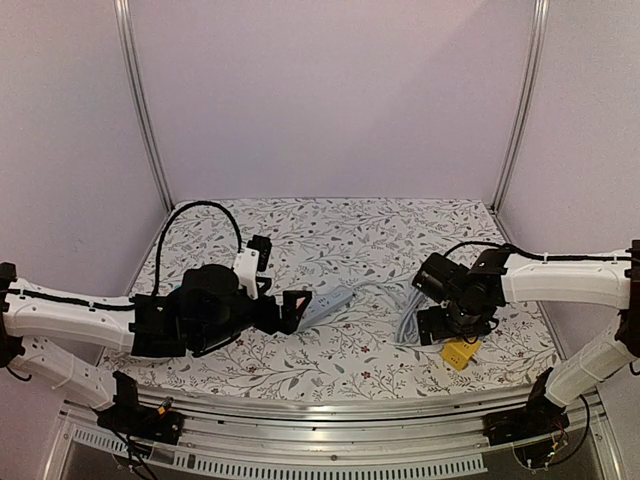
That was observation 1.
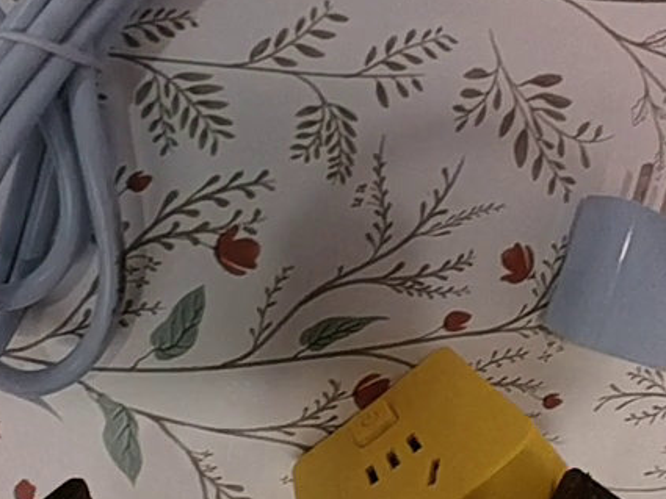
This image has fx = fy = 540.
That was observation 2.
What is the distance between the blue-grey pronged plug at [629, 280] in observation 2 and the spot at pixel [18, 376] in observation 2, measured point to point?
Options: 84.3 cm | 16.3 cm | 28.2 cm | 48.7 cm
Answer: 16.3 cm
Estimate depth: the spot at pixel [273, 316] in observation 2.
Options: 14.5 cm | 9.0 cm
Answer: 14.5 cm
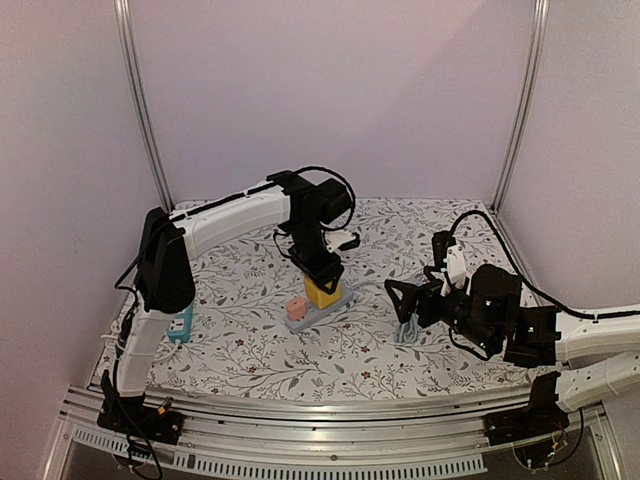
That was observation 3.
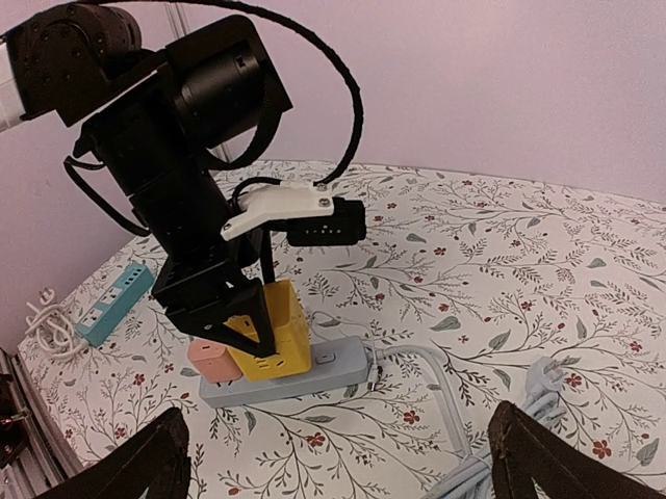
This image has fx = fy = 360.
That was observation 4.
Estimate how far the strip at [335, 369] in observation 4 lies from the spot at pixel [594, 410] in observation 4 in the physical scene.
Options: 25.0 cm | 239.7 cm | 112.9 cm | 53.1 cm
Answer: 25.0 cm
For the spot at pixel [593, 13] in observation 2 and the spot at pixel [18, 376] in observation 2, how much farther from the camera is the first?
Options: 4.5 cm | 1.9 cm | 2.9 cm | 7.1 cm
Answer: 2.9 cm
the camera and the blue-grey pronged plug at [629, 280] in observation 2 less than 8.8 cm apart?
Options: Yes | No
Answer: No
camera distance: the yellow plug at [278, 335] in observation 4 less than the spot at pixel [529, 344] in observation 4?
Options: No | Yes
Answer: Yes
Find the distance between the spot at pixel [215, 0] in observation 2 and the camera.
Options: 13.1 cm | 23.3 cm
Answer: 13.1 cm
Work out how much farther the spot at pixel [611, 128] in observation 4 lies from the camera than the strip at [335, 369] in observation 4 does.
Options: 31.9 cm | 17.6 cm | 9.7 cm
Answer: 9.7 cm
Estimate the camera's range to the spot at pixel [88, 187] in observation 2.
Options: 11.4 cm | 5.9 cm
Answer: 11.4 cm
